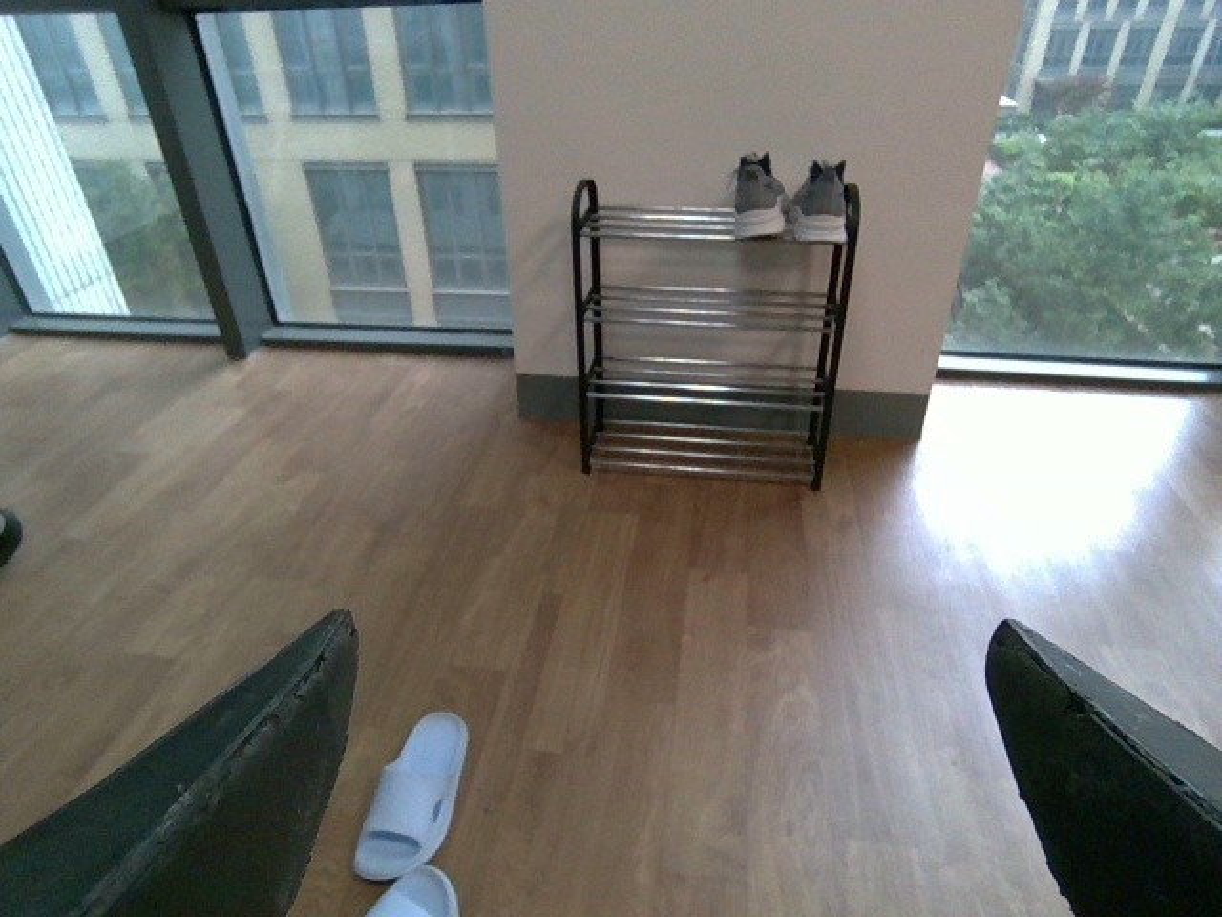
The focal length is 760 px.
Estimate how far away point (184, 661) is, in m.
1.106
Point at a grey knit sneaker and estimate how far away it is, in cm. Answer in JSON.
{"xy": [757, 191], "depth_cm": 130.2}
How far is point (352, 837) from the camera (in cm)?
87.9
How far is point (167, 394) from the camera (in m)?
1.827
